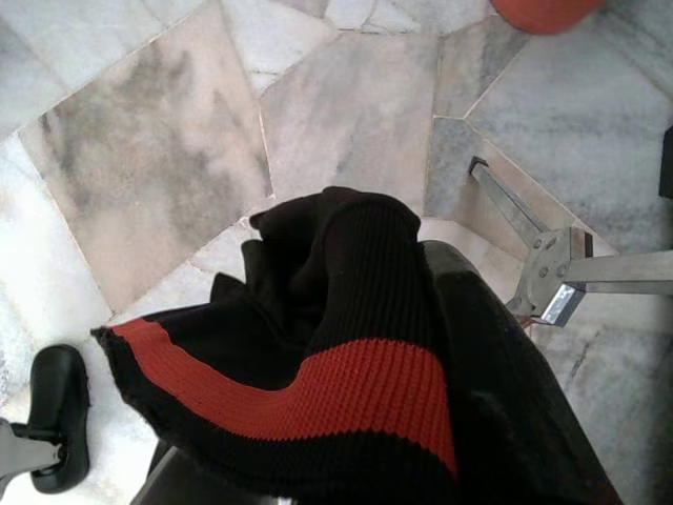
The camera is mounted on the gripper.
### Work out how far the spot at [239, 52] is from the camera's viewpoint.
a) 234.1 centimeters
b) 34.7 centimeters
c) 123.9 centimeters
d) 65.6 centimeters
d

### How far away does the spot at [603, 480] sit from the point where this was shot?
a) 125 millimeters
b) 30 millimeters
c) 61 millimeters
c

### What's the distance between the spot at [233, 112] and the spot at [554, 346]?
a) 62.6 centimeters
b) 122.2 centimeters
a

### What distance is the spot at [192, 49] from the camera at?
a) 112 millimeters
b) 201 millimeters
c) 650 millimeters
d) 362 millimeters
c

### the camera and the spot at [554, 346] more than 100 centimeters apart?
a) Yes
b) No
b

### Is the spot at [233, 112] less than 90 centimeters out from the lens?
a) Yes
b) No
a

